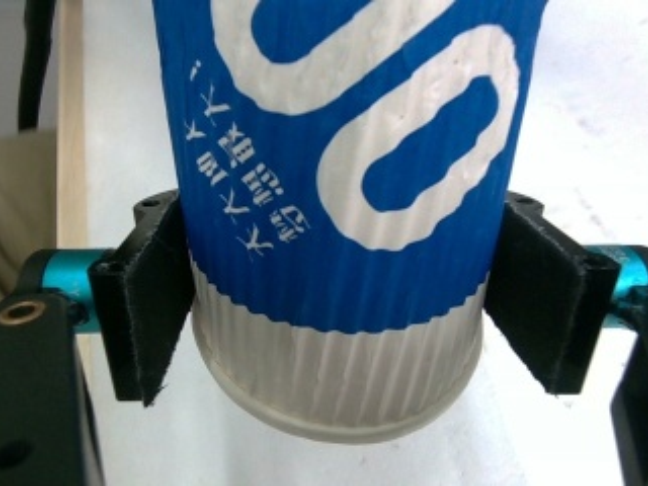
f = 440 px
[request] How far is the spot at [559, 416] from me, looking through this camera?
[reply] 19.4 centimetres.
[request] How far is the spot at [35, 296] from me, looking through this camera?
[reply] 7.0 centimetres.
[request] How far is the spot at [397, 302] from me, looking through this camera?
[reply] 7.9 centimetres.
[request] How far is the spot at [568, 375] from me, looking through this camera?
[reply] 8.4 centimetres.
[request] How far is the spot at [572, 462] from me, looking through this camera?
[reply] 18.5 centimetres.
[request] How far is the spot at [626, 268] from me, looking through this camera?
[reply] 8.6 centimetres.
